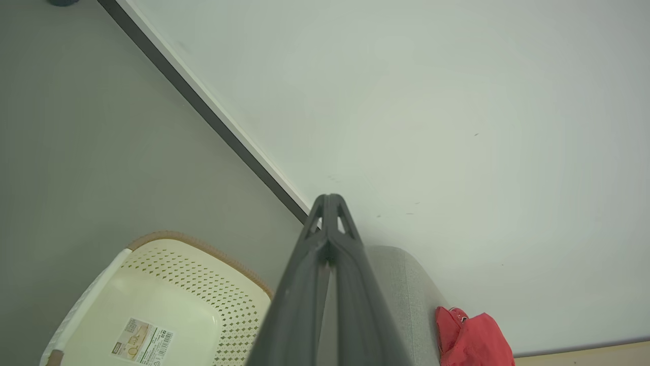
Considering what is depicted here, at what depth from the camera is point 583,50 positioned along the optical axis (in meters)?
0.440

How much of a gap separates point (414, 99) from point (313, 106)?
0.765 feet

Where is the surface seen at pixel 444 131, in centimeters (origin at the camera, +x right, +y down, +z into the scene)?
(28.5, -15.1, 58.4)

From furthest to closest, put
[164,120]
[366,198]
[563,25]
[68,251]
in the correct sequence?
[366,198], [164,120], [563,25], [68,251]

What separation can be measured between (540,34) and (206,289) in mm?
801

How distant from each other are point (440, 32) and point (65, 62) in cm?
71.6

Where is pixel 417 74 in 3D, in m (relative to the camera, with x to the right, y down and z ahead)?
(0.196, -0.256, 0.516)

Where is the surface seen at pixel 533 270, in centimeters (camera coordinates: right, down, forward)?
(73.2, 26.9, 83.2)

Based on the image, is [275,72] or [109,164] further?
[275,72]

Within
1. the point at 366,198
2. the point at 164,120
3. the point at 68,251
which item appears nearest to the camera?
the point at 68,251

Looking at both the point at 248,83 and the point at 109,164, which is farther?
the point at 248,83

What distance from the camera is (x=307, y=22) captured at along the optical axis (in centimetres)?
48.2

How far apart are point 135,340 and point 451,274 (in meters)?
0.940

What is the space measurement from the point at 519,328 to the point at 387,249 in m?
0.931

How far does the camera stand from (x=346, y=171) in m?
0.690

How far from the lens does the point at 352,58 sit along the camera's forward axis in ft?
1.681

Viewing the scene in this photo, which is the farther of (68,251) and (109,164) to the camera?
(109,164)

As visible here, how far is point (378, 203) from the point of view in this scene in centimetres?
74.4

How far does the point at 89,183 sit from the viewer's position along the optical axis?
40.2 centimetres

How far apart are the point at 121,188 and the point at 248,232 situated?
0.995 ft

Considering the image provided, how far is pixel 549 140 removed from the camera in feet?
1.833

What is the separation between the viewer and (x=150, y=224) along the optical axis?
466mm

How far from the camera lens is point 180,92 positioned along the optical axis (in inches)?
23.54
